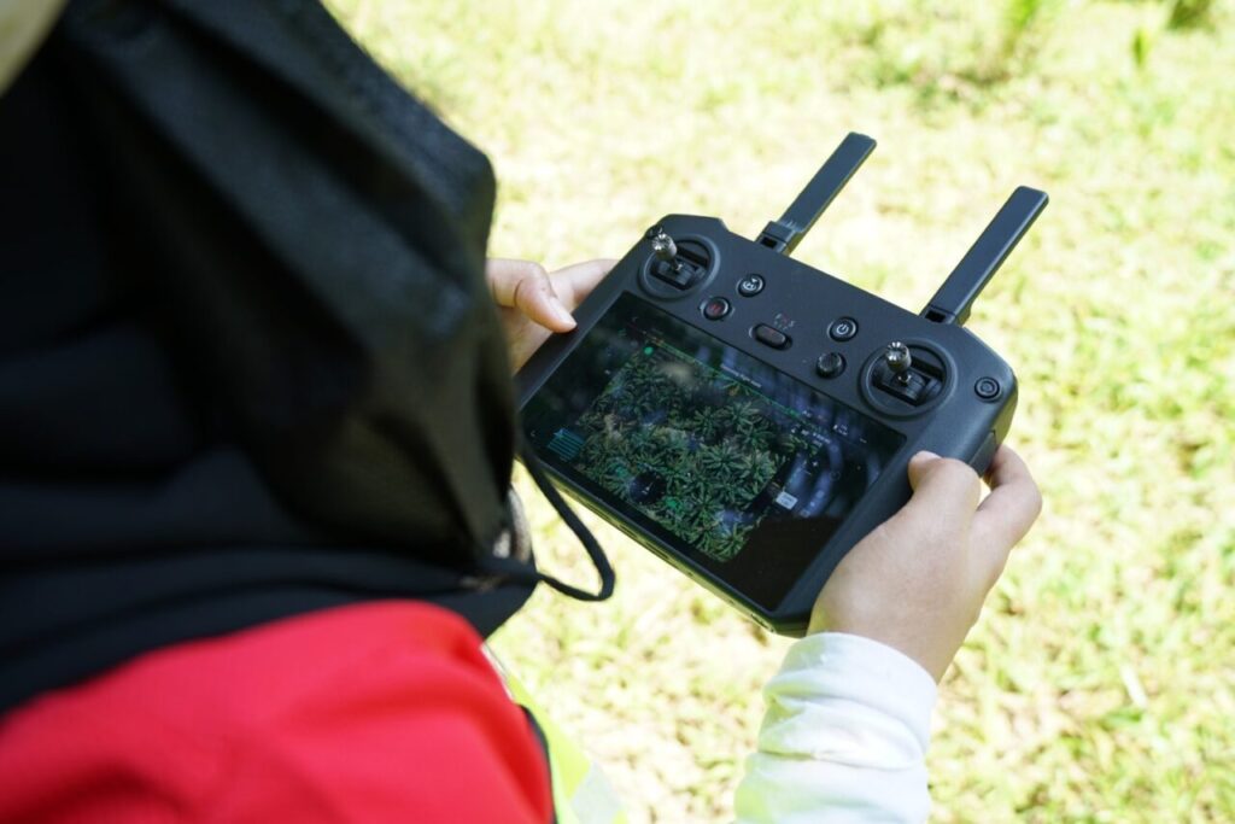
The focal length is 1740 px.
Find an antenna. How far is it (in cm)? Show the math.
Position in the image: (985, 257)
Edge pixels: (935, 321), (1036, 190)
Span in pixels = √((1036 - 935)² + (321 - 190)²) = 165 px
True span ≈ 6.5 cm
Distance = focal length · true span / span in pixels = 1740 · 6.5 / 165 = 68.5 cm
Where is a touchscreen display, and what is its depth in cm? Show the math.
Position in the image: (706, 446)
Edge pixels: (554, 375), (846, 513)
Span in pixels = √((846 - 554)² + (513 - 375)²) = 323 px
True span ≈ 12.3 cm
Distance = focal length · true span / span in pixels = 1740 · 12.3 / 323 = 66.3 cm
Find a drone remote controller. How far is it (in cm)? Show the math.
Position in the image: (766, 397)
Edge pixels: (544, 460), (981, 342)
Span in pixels = √((981 - 544)² + (460 - 342)²) = 453 px
True span ≈ 17.3 cm
Distance = focal length · true span / span in pixels = 1740 · 17.3 / 453 = 66.5 cm
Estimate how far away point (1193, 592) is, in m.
0.894
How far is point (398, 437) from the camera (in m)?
0.438
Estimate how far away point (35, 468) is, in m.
0.418
